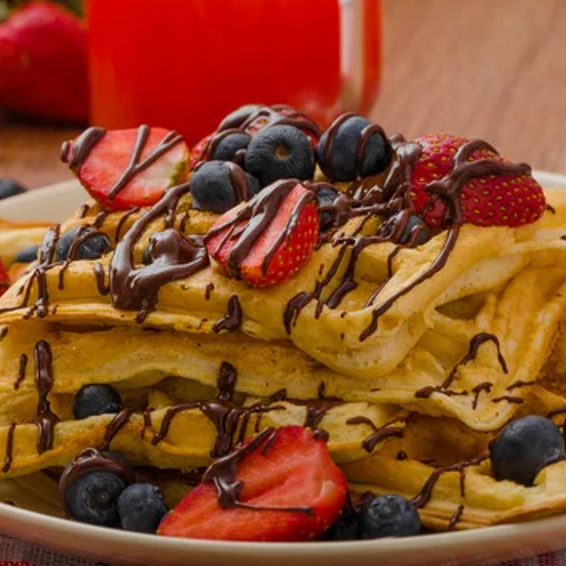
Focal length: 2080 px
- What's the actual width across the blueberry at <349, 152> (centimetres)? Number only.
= 1.5
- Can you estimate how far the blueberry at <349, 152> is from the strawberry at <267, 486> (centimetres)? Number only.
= 8.3
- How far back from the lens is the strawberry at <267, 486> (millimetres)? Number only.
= 390
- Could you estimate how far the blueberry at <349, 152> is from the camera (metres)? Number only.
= 0.437
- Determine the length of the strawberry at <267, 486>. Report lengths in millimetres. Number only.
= 35
